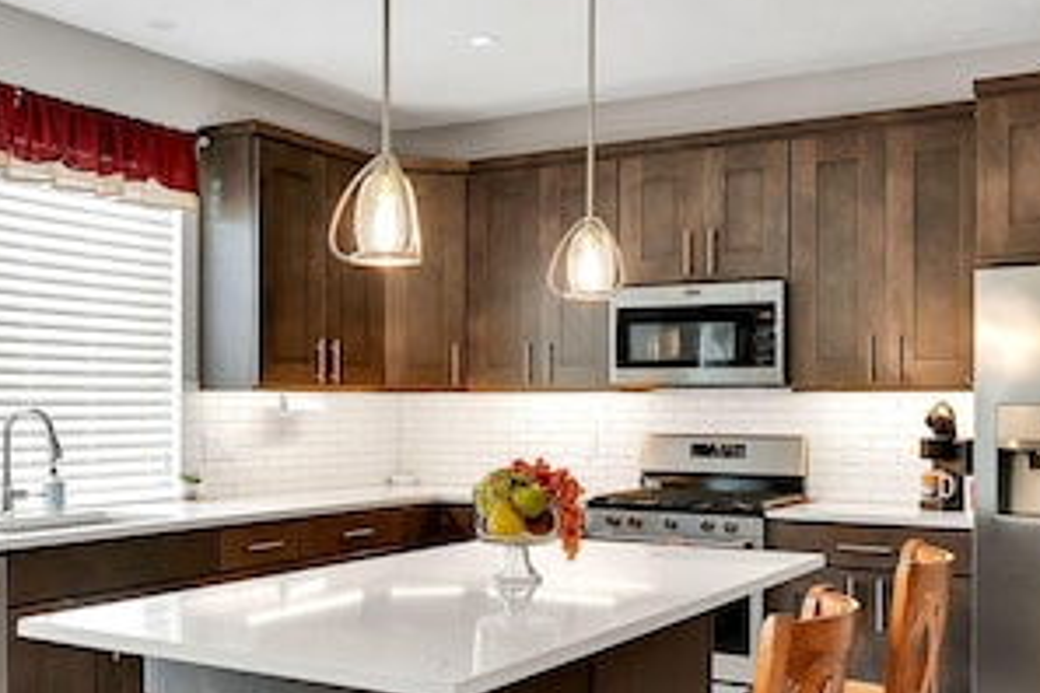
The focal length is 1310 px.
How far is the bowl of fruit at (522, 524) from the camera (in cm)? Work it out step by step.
Edge pixels: (520, 458), (520, 602)
Real size ≈ 30.5 cm
Size in the image = 602 − 458 = 144 px
Depth = focal length × real size / size in the image = 1310 × 30.5 / 144 = 277.5 cm
